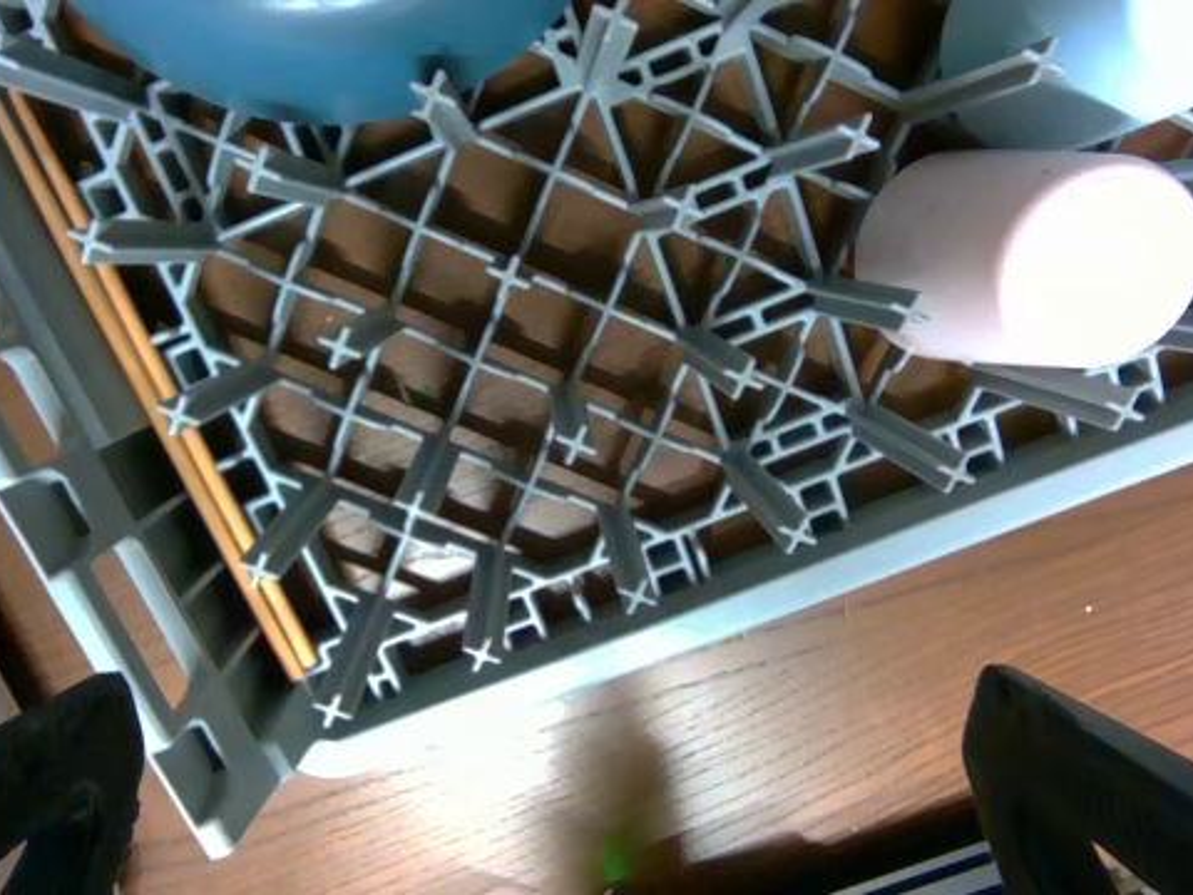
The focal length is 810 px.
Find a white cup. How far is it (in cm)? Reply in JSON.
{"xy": [1042, 244], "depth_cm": 21.5}
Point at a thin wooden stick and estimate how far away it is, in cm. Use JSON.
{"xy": [103, 287], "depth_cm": 29.3}
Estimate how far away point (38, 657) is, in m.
0.35
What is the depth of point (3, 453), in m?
0.23
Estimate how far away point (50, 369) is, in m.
0.27
